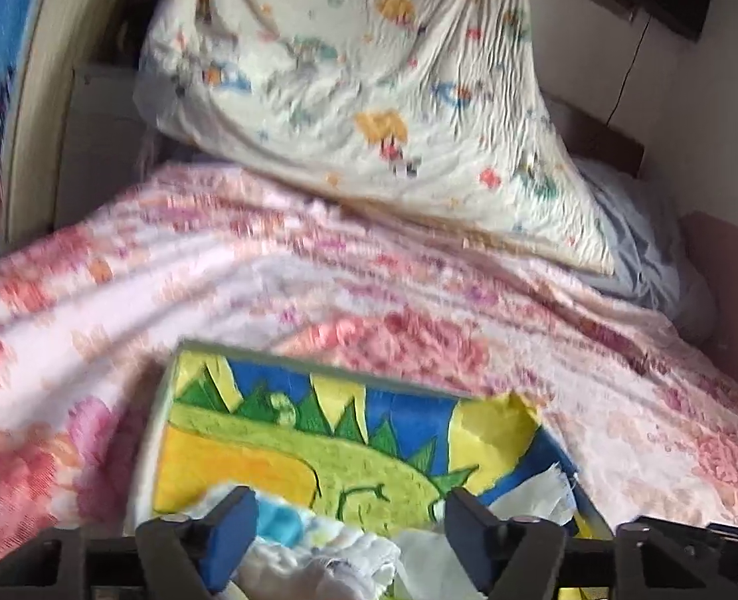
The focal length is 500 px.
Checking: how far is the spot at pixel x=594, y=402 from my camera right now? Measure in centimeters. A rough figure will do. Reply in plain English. Relative to the camera, the spot at pixel x=594, y=402 sits at a depth of 69 cm.
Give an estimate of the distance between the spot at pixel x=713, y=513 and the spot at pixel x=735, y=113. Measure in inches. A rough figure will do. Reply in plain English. A string stretched from the spot at pixel x=713, y=513 to the spot at pixel x=735, y=113 would measure 63 in.
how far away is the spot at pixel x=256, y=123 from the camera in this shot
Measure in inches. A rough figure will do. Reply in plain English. Along the camera's viewing axis, the spot at pixel x=256, y=123 is 41 in out.
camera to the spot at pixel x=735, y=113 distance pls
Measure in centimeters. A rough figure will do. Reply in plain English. The distance from the camera to the spot at pixel x=735, y=113 is 136 cm.
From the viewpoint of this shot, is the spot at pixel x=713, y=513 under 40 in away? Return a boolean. True
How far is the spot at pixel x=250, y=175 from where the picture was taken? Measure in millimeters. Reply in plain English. Looking through the camera, the spot at pixel x=250, y=175 is about 1035 mm away.
